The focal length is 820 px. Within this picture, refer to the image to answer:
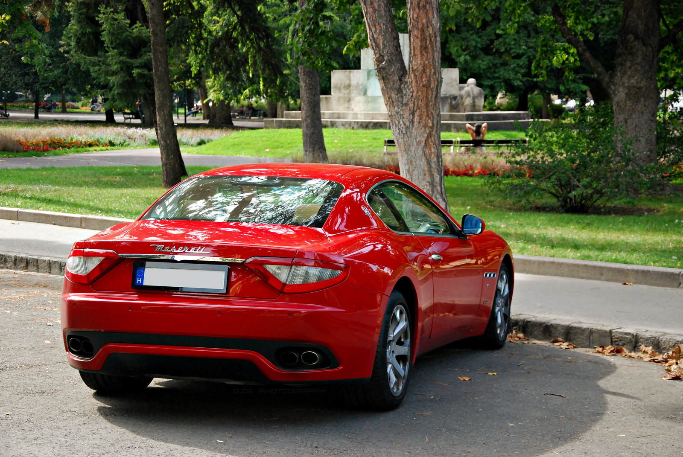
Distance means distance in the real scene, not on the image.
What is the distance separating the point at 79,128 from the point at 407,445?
1400 inches

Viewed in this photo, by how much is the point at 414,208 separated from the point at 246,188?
53.5 inches

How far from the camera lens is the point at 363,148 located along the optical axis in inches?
1078

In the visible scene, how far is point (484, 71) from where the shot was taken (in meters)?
53.2

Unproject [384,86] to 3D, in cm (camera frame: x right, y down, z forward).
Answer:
(55, -182, 1050)

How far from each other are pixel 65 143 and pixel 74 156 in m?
2.90

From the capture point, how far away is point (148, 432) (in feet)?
14.1

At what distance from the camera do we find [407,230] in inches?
211

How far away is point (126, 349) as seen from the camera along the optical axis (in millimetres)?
4324

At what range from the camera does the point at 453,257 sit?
575 cm

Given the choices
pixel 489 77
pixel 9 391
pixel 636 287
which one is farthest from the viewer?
pixel 489 77

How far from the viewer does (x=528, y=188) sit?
14.6 m

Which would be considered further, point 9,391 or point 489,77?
point 489,77

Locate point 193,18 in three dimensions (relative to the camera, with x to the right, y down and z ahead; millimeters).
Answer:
(-4016, -5687, 22141)

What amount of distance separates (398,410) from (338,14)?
158 feet

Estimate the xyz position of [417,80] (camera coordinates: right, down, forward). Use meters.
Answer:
(0.95, -1.85, 10.24)

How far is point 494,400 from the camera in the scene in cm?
516

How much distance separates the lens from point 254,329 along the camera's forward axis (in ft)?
13.6

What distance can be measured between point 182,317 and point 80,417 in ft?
3.04

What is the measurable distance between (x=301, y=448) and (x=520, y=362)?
2.77m

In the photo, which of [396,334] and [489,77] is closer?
[396,334]

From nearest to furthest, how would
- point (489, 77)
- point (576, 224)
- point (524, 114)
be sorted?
point (576, 224) → point (524, 114) → point (489, 77)

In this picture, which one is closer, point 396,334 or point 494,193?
point 396,334
